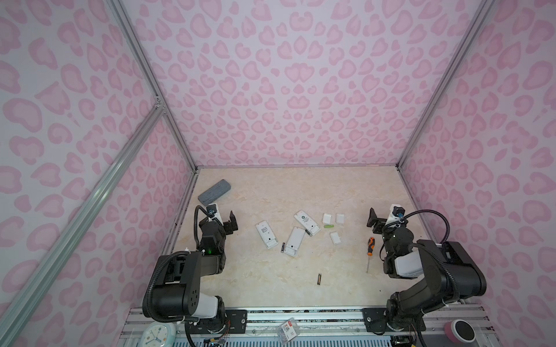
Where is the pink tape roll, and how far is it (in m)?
(459, 330), 0.688 m
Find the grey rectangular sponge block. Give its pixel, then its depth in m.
(220, 188), 1.089 m
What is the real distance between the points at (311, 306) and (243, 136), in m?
0.818
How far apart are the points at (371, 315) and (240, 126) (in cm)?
96.4
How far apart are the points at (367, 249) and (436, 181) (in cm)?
46.8
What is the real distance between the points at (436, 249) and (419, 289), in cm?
13.0
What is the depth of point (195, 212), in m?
0.655
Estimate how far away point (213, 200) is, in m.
1.064
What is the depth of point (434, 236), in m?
1.009
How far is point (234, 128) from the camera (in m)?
1.075
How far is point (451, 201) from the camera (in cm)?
92.0
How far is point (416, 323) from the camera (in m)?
0.678
